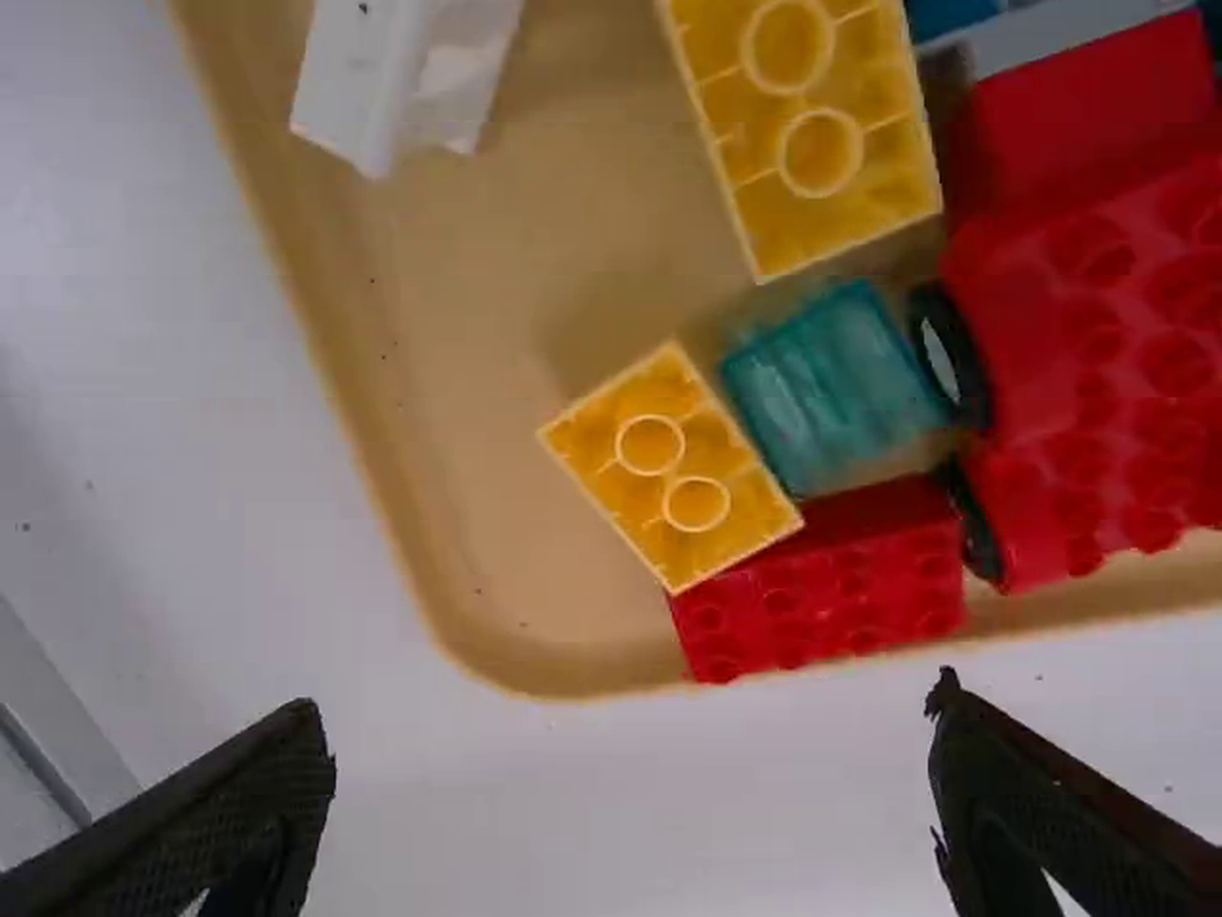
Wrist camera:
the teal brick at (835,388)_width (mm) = 34
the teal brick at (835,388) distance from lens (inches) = 5.7
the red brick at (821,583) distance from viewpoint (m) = 0.162
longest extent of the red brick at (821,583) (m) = 0.063
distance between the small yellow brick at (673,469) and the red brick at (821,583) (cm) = 4.5
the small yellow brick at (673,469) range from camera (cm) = 14.7
